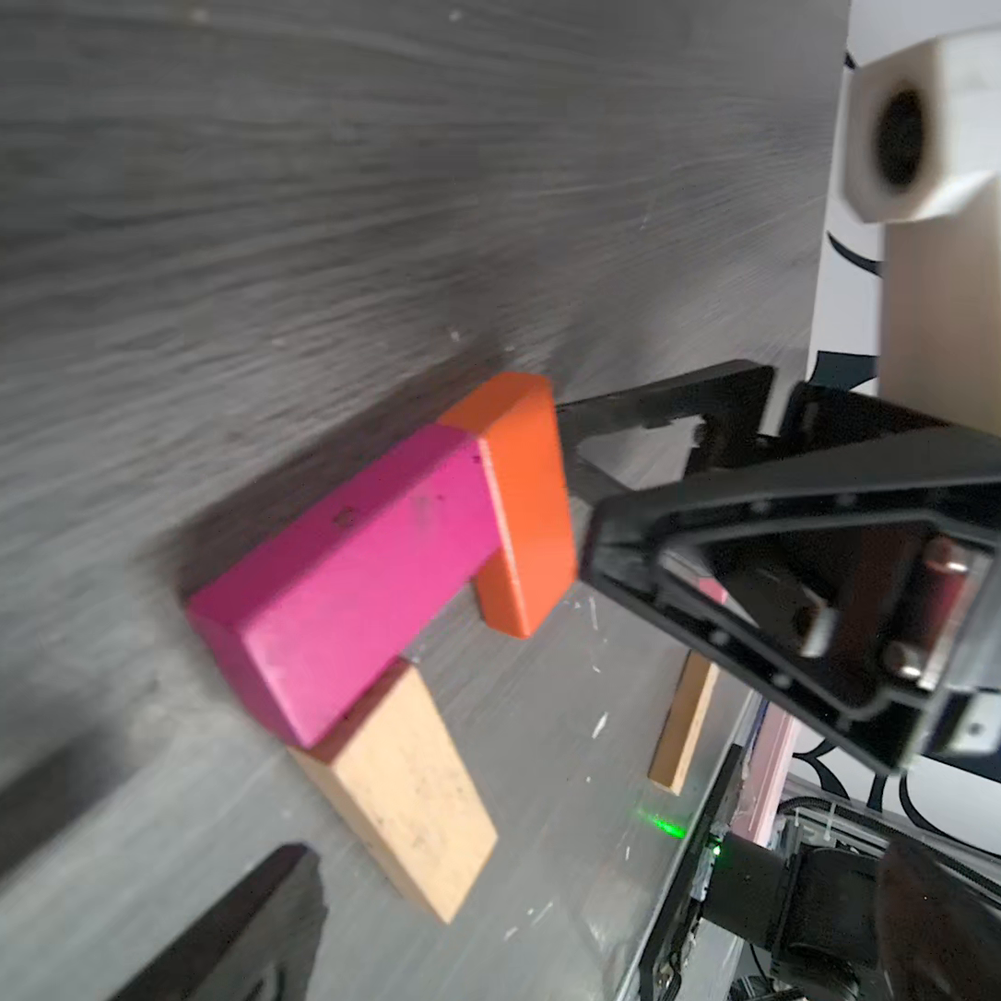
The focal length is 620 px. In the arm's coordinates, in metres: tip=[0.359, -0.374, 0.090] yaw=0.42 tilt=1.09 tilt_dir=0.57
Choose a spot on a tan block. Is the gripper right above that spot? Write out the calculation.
Tan block: pixel (410, 794)
Where the gripper would land: (353, 773)
Gap right in the picture ≈ 0.015 m
Gap up in the picture ≈ -0.016 m
Picture right, in the arm's axes = (cos(yaw), sin(yaw)) = (cos(0.42), sin(0.42)) = (0.913, 0.408)
Picture up, in the arm's axes = (-sin(yaw), cos(yaw)) = (-0.408, 0.913)
Move = gap right × picture right + gap up × picture up = 0.015 × (0.913, 0.408) + (-0.016) × (-0.408, 0.913) = (0.020, -0.008) m
Target = tip + move = (0.359, -0.374) + (0.020, -0.008) = (0.379, -0.382) m
Distance to move = √(0.020² + (-0.008)²) = 0.022 m
Lined up (within 0.02 m)? 0.022 ≥ 0.02, so no
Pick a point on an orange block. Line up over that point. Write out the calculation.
Orange block: pixel (525, 499)
Where the gripper would land: (353, 773)
Gap right in the picture ≈ 0.056 m
Gap up in the picture ≈ 0.036 m
Picture right, in the arm's axes = (cos(yaw), sin(yaw)) = (cos(0.42), sin(0.42)) = (0.913, 0.408)
Picture up, in the arm's axes = (-sin(yaw), cos(yaw)) = (-0.408, 0.913)
Move = gap right × picture right + gap up × picture up = 0.056 × (0.913, 0.408) + 0.036 × (-0.408, 0.913) = (0.036, 0.056) m
Target = tip + move = (0.359, -0.374) + (0.036, 0.056) = (0.395, -0.318) m
Distance to move = √(0.036² + 0.056²) = 0.067 m
Lined up to begin with (within 0.02 m)? 0.067 ≥ 0.02, so no
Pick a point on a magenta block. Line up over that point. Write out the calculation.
Magenta block: pixel (351, 574)
Where the gripper would land: (353, 773)
Gap right in the picture ≈ 0.003 m
Gap up in the picture ≈ 0.037 m
Picture right, in the arm's axes = (cos(yaw), sin(yaw)) = (cos(0.42), sin(0.42)) = (0.913, 0.408)
Picture up, in the arm's axes = (-sin(yaw), cos(yaw)) = (-0.408, 0.913)
Move = gap right × picture right + gap up × picture up = 0.003 × (0.913, 0.408) + 0.037 × (-0.408, 0.913) = (-0.012, 0.035) m
Target = tip + move = (0.359, -0.374) + (-0.012, 0.035) = (0.347, -0.339) m
Distance to move = √((-0.012)² + 0.035²) = 0.037 m
Lined up to begin with (within 0.02 m)? 0.037 ≥ 0.02, so no
